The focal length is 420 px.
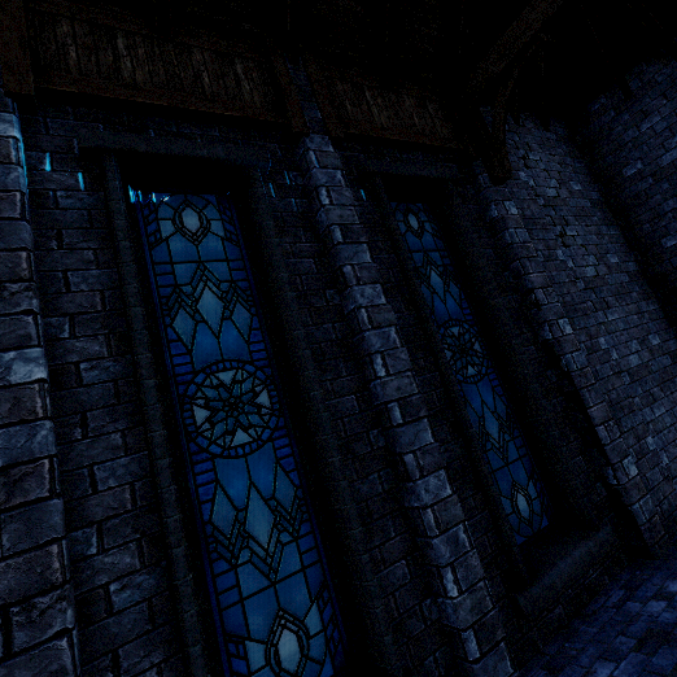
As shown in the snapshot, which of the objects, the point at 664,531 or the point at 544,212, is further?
the point at 544,212

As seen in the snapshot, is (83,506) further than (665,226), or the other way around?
(665,226)

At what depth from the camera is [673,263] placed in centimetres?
724

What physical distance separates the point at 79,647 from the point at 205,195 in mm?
3778

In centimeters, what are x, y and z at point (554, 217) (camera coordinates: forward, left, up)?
(674, -365, 206)

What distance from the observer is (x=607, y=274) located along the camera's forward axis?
691 centimetres

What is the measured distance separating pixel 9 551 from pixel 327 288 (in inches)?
122

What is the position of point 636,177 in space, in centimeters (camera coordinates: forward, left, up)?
(747, -566, 308)

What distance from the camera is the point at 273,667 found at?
132 inches

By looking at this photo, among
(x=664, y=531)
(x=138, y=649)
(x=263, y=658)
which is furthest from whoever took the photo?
(x=664, y=531)

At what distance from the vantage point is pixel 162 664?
2874 mm

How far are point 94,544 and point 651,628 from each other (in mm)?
4809

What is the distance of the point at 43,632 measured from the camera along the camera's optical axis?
8.10 ft

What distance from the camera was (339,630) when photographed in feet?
11.9

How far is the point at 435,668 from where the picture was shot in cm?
366

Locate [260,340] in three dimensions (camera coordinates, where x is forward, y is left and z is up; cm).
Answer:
(413, 77, 0)

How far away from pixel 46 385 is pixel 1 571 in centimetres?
104

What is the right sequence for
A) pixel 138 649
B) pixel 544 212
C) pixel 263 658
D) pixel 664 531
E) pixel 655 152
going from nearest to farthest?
pixel 138 649, pixel 263 658, pixel 664 531, pixel 544 212, pixel 655 152

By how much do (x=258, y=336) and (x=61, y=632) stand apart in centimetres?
245

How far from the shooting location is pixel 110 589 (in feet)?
9.42

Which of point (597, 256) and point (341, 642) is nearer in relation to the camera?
point (341, 642)

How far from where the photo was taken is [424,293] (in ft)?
17.6

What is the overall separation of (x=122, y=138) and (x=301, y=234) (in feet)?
6.10
